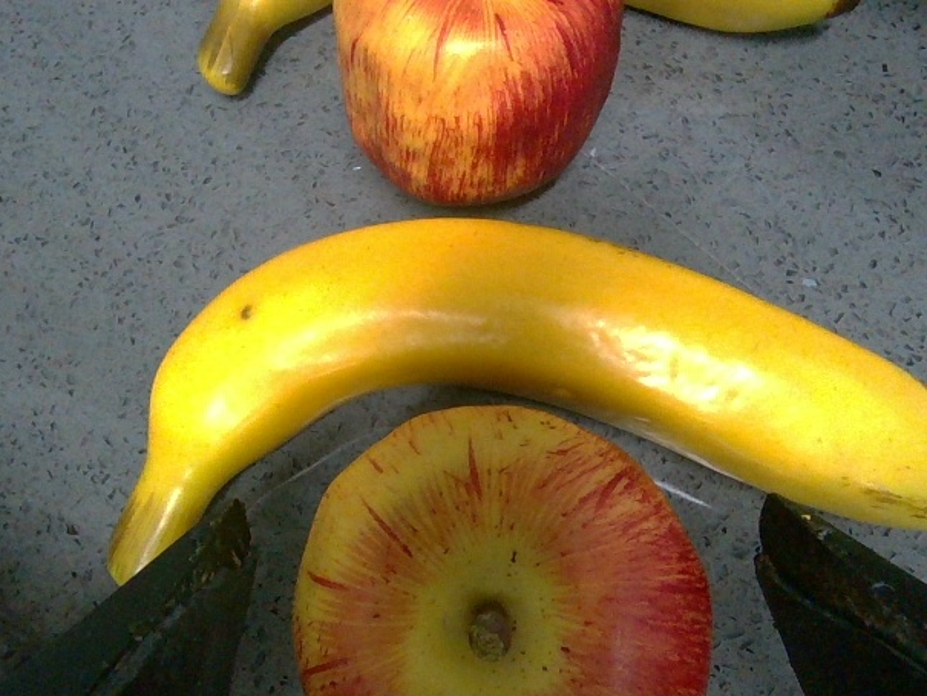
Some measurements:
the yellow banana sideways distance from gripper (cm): 1.1 to the right
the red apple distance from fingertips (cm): 1.5
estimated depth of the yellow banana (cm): 13.1
